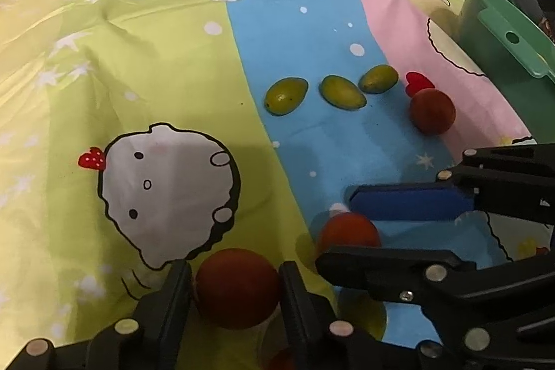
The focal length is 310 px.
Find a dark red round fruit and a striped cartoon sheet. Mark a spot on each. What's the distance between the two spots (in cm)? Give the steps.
Dark red round fruit: pixel (237, 286), depth ≈ 10.2 cm
Striped cartoon sheet: pixel (74, 131), depth ≈ 12.6 cm
Offset across the image ≈ 9.8 cm
Depth offset = 12.6 - 10.2 = 2.4 cm
Straight-line distance = √(offset across the image² + depth offset²) = √(9.8² + 2.4²) = 10.1 cm
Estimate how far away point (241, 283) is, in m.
0.10
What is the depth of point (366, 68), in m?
0.20
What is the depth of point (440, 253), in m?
0.08
